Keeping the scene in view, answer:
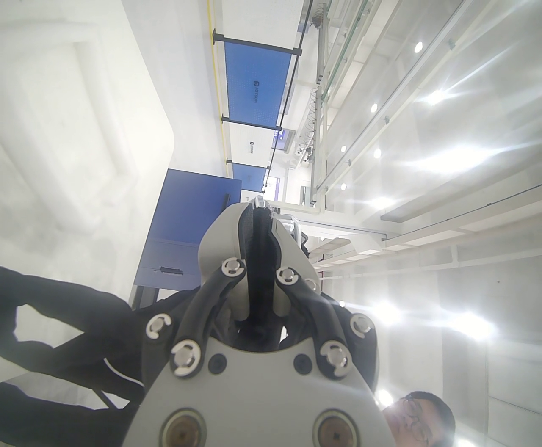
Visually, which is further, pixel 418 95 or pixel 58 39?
pixel 418 95

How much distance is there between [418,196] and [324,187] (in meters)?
2.545

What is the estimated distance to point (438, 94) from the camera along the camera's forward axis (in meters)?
3.419

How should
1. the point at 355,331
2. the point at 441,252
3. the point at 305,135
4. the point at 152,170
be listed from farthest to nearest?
the point at 305,135 > the point at 441,252 > the point at 152,170 > the point at 355,331

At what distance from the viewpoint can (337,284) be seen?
7005mm

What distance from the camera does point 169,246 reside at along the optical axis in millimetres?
828

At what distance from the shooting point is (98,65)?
0.253 metres

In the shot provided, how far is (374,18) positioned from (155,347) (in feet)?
21.692

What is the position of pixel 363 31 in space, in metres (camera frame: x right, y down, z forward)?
(2.229, -4.264, 4.200)

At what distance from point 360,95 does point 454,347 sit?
6136mm

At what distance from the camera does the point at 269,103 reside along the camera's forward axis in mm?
3250

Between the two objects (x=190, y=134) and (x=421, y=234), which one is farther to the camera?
(x=421, y=234)

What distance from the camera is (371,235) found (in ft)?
18.340

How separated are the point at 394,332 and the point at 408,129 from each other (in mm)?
4697

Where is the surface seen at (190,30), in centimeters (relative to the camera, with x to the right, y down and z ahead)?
(-70.6, -186.5, 184.5)

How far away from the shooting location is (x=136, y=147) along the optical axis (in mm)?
441

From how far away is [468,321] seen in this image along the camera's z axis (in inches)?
138.26

